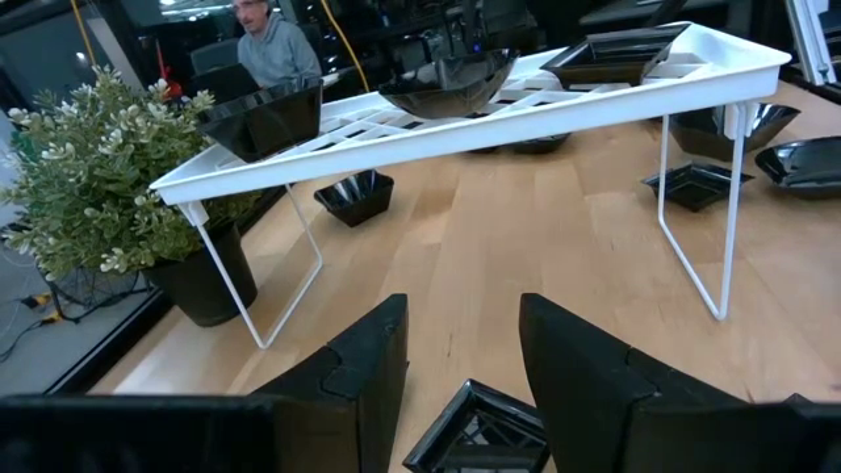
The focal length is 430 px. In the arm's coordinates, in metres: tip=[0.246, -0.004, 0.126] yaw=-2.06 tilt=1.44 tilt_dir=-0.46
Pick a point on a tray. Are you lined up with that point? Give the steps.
Tray: pixel (526, 112)
Spot straight below the gripper: below the picture
Error right in the picture ≈ 0.043 m
Error up in the picture ≈ 0.119 m
Picture right, in the arm's axes = (cos(yaw), sin(yaw)) = (cos(-2.06), sin(-2.06)) = (-0.470, -0.883)
Picture up, in the arm's axes = (-sin(yaw), cos(yaw)) = (0.883, -0.470)
Move = error right · picture right + error up · picture up = 0.043 · (-0.470, -0.883) + 0.119 · (0.883, -0.470) = (0.085, -0.094) m
Goal = tip + move = (0.246, -0.004) + (0.085, -0.094) = (0.331, -0.098) m
Distance to move = √(0.085² + (-0.094)²) = 0.127 m
Lined up (within 0.02 m)? 0.127 ≥ 0.02, so no
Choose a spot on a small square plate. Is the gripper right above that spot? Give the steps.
Small square plate: pixel (480, 427)
Spot straight below the gripper: below the picture
Error right in the picture ≈ -0.009 m
Error up in the picture ≈ 0.070 m
Picture right, in the arm's axes = (cos(yaw), sin(yaw)) = (cos(-2.06), sin(-2.06)) = (-0.470, -0.883)
Picture up, in the arm's axes = (-sin(yaw), cos(yaw)) = (0.883, -0.470)
Move = error right · picture right + error up · picture up = -0.009 · (-0.470, -0.883) + 0.070 · (0.883, -0.470) = (0.066, -0.025) m
Goal = tip + move = (0.246, -0.004) + (0.066, -0.025) = (0.312, -0.029) m
Distance to move = √(0.066² + (-0.025)²) = 0.071 m
Lined up (within 0.02 m)? 0.071 ≥ 0.02, so no
